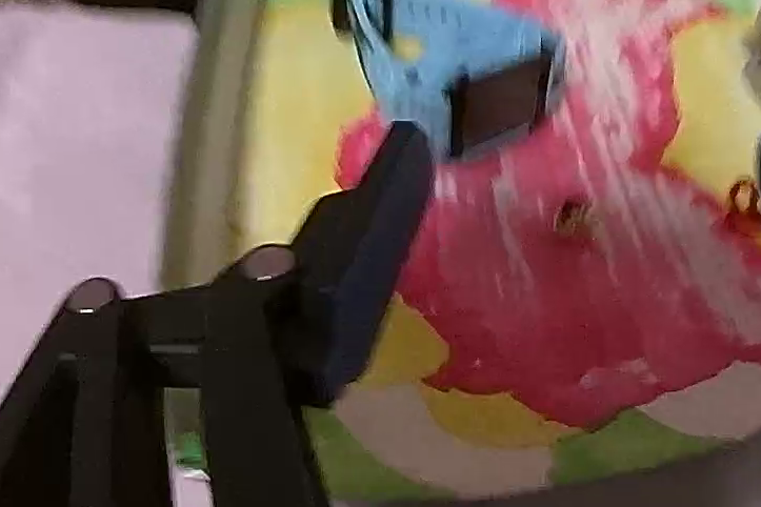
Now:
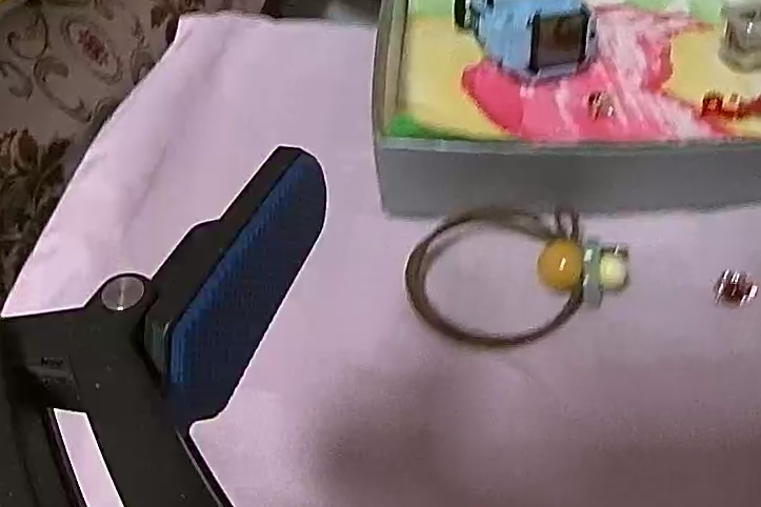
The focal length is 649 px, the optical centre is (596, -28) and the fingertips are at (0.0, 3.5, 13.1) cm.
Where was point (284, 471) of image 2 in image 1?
out of view
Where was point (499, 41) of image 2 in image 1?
[398, 112]
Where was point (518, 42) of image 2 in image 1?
[429, 120]
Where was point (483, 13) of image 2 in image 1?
[373, 45]
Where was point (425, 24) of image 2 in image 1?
[288, 22]
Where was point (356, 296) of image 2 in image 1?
out of view
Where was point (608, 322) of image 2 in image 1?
out of view
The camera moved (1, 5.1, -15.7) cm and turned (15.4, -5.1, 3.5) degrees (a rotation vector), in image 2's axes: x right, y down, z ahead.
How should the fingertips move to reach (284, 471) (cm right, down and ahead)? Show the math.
In image 1: out of view, so can't triangulate
Estimated depth ≈ 11.9 cm
Right of the camera ≈ -8.3 cm
Down from the camera ≈ 13.3 cm
From the fingertips = (right, down, depth) − fingertips = (-8.3, 13.3, 11.9) − (0.0, 3.5, 13.1) = (-8.3, 9.8, -1.2) cm
Would the fingertips close on that exact spot? no
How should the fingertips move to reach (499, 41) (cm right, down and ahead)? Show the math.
In image 1: (398, 112)
Lens distortion: small
Without the rotation = (398, 112) rotated by (-15.4, 5.1, -3.5) degrees = (458, 316)
Parallax in y = 316 − 41 = 275 px
Pixels from centre = 316 − (-28) = 344 px
Depth = (focal length × move down − pixels from centre × move ahead) / parallax = (649 × 5.1 − 344 × (-15.7)) / 275 = (3309.9 − (-5400.8)) / 275 = 8710.7 / 275 = 31.7 cm
Right of the camera = (x − centre x) × depth / focal length = (499 − 596) × 31.7 / 649 = -4.7 cm
Down from the camera = (y − centre y) × depth / focal length = (41 − (-28)) × 31.7 / 649 = 3.4 cm
From the fingertips = (right, down, depth) − fingertips = (-4.7, 3.4, 31.7) − (0.0, 3.5, 13.1) = (-4.7, -0.1, 18.6) cm
Would the fingertips close on that exact spot? no
